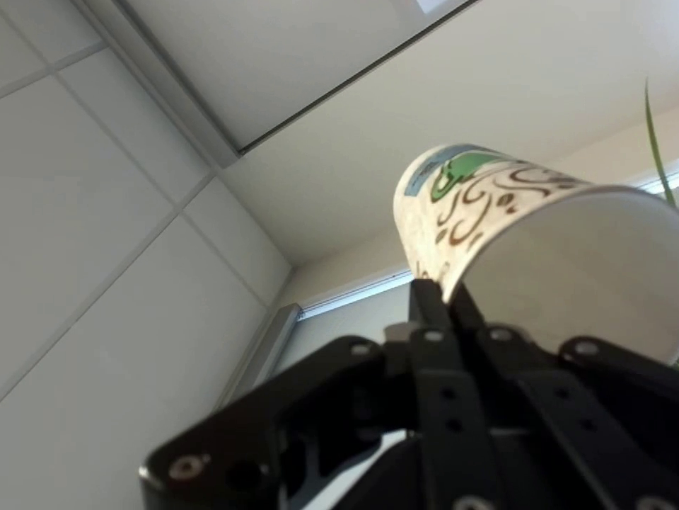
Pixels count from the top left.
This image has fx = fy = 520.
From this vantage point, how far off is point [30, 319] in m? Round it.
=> About 1.5 m.
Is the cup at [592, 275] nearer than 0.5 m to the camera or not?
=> Yes.
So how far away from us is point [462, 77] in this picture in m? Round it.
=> About 1.9 m.
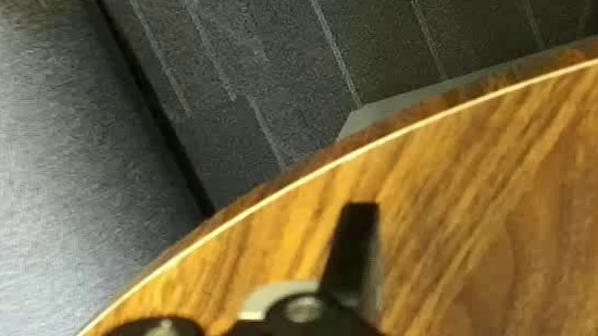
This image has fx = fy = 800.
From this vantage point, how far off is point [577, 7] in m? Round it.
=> About 1.2 m.
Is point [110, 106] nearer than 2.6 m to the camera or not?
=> Yes.
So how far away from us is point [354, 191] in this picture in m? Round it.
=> About 0.2 m.
